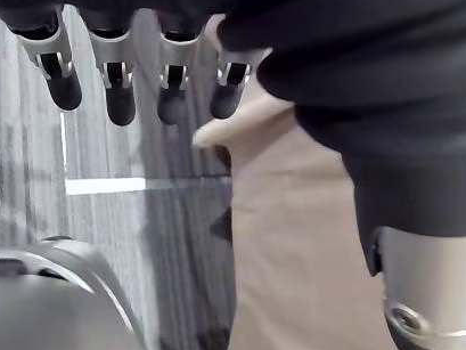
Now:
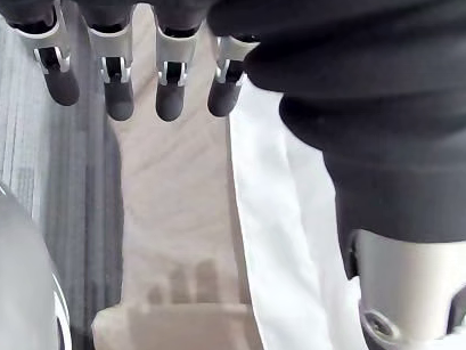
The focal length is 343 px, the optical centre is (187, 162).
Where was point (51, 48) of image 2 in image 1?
on the gripper
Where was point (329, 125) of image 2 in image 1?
on the gripper
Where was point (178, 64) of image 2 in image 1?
on the gripper
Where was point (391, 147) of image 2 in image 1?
on the gripper
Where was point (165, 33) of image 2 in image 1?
on the gripper
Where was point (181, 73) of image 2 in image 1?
on the gripper
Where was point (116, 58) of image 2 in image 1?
on the gripper
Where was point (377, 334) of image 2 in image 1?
on the gripper
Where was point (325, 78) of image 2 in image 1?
on the gripper
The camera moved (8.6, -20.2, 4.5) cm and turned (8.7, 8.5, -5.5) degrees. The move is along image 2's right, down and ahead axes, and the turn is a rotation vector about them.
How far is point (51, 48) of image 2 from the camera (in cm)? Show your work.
Match in image 1: it moves with the camera, so can't triangulate
Estimated depth ~ 13.1 cm
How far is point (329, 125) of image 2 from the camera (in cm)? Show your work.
Match in image 1: it moves with the camera, so can't triangulate
Estimated depth ~ 6.8 cm
